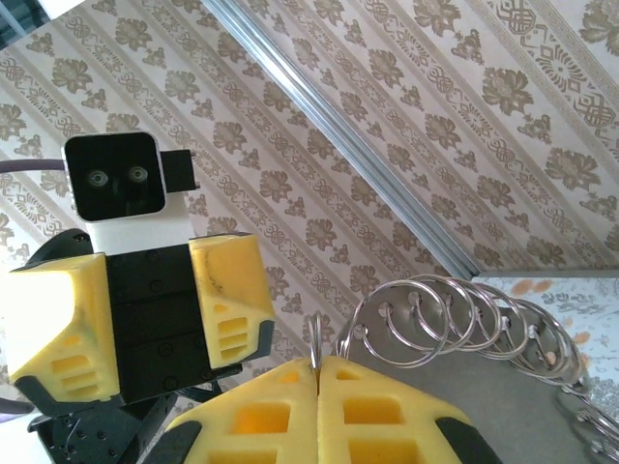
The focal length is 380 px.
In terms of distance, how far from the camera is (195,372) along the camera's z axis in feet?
0.562

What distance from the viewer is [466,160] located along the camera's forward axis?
0.621 meters

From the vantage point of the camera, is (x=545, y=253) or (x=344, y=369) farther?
(x=545, y=253)

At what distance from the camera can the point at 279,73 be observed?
78.6cm

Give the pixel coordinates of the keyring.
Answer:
[455, 320]

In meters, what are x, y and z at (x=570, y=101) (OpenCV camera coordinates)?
(0.294, -0.149, 0.426)

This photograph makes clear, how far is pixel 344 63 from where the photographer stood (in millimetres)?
663

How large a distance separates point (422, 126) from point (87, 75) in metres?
0.626

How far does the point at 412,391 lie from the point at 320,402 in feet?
0.059

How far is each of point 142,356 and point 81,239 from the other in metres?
0.129

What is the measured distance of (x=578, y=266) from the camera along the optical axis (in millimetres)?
604

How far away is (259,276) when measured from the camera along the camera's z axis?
0.137 metres

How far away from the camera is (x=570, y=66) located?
400 millimetres

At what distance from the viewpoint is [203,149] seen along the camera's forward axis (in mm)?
750

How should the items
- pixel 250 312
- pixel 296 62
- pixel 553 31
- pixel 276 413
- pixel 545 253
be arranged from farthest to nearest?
pixel 296 62 > pixel 545 253 > pixel 553 31 > pixel 250 312 > pixel 276 413

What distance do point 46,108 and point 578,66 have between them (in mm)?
822

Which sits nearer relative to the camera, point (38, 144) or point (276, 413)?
point (276, 413)

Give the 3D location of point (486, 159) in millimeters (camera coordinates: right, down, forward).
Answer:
(271, -114, 587)
